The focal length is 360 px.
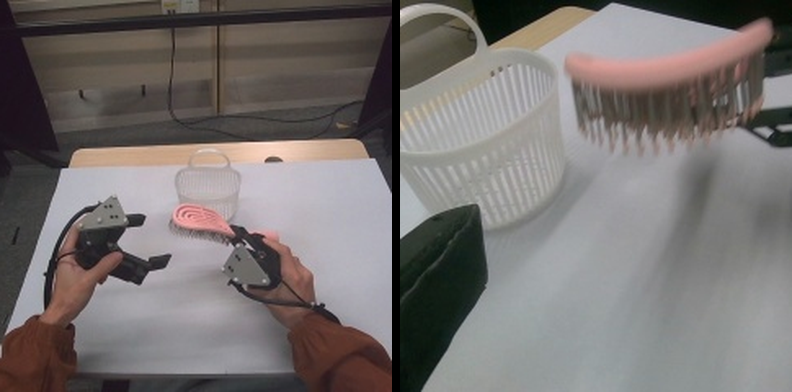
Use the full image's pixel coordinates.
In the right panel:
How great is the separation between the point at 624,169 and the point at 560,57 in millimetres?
230

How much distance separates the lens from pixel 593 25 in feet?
1.80

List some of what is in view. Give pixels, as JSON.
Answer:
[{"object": "pink brush", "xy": [666, 80]}]

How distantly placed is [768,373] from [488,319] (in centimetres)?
18.3

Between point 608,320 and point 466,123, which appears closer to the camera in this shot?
point 608,320

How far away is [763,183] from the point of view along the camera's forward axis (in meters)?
0.32

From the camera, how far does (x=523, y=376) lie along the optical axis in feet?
0.72

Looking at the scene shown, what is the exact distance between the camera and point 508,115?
0.34 m

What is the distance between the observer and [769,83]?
0.42 metres

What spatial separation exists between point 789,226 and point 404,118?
1.019 feet

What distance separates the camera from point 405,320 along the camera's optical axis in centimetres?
6.3

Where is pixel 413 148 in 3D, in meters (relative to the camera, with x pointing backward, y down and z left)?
(-0.276, -0.037, 0.138)

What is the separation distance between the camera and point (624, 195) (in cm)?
31.4

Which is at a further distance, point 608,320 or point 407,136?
point 407,136

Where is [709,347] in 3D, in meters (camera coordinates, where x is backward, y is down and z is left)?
(-0.225, 0.098, -0.074)

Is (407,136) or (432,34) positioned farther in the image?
(432,34)

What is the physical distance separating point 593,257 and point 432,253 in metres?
0.21

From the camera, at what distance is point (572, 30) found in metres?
0.54
